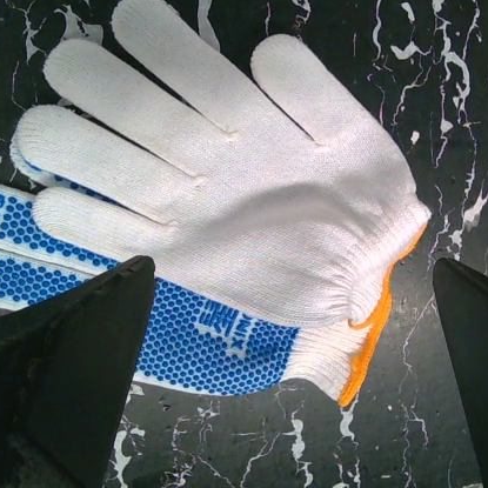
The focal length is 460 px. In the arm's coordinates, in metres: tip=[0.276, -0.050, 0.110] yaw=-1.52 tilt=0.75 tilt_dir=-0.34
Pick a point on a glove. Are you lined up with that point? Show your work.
Glove: at (276, 206)
Going straight down, the gripper lands at: (241, 219)
Offset right in the picture ≈ 0.018 m
Offset up in the picture ≈ 0.005 m
Picture right, in the arm's axes = (cos(yaw), sin(yaw)) = (cos(-1.52), sin(-1.52)) = (0.051, -0.999)
Picture up, in the arm's axes = (-sin(yaw), cos(yaw)) = (0.999, 0.051)
Move = offset right × picture right + offset up × picture up = 0.018 × (0.051, -0.999) + 0.005 × (0.999, 0.051) = (0.006, -0.018) m
New position = tip + move = (0.276, -0.050) + (0.006, -0.018) = (0.282, -0.068) m
Distance to move = √(0.006² + (-0.018)²) = 0.019 m
Lined up (within 0.02 m)? 0.019 < 0.02, so yes
